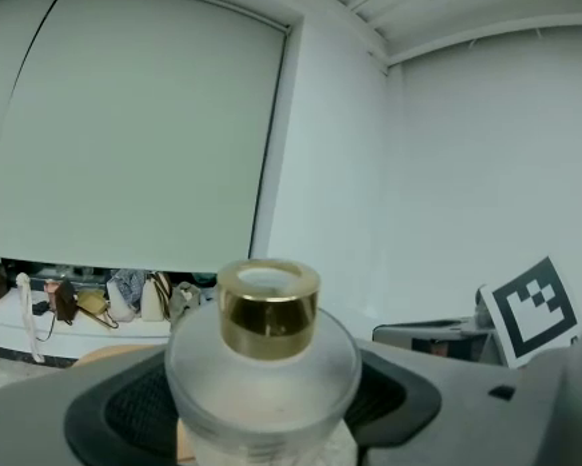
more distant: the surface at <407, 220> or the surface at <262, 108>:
surface at <407, 220>
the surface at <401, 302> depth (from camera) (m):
1.60
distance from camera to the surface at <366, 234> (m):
1.76
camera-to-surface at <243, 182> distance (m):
1.32
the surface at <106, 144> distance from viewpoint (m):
0.80
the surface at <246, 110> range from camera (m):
1.25
